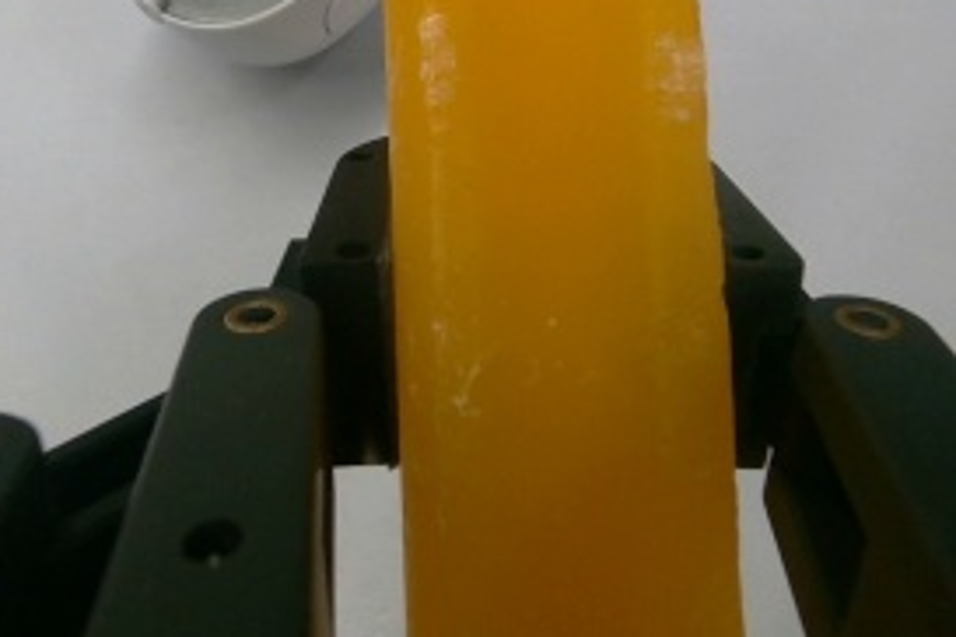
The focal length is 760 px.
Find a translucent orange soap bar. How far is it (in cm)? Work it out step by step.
Position in the image: (565, 383)
Opposite edges: (395, 227), (717, 214)
Size in pixels = √((717 - 395)² + (227 - 214)²) = 322 px
Actual size ≈ 3.3 cm
Depth = focal length · actual size / size in pixels = 760 · 3.3 / 322 = 7.8 cm
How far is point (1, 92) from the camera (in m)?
0.259
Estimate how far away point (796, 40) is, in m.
0.239
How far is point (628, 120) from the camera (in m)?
0.077
